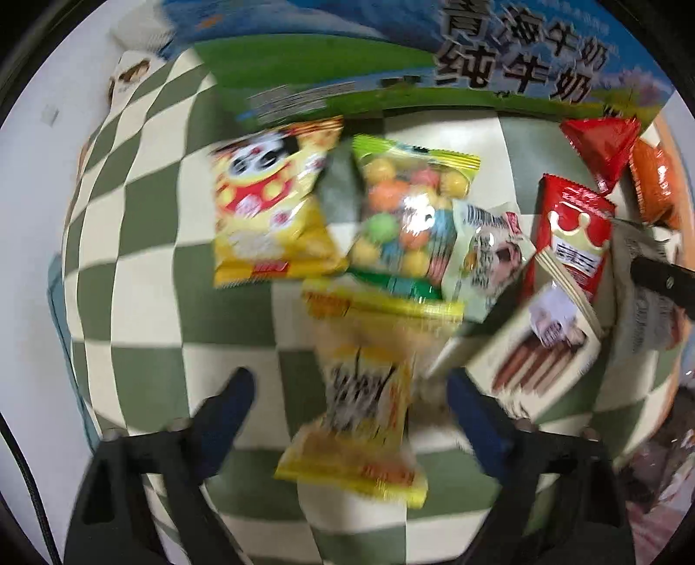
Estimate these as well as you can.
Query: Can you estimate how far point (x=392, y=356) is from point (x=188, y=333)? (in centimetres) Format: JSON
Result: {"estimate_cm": 13.9}
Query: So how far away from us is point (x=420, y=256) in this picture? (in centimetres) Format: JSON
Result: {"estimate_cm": 12.3}
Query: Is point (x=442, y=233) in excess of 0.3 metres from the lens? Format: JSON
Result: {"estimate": false}
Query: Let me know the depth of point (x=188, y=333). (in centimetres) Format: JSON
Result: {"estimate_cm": 16.3}
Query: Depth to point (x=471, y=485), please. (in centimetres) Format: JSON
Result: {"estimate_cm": 13.0}
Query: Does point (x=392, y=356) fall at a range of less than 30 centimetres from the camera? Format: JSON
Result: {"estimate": true}
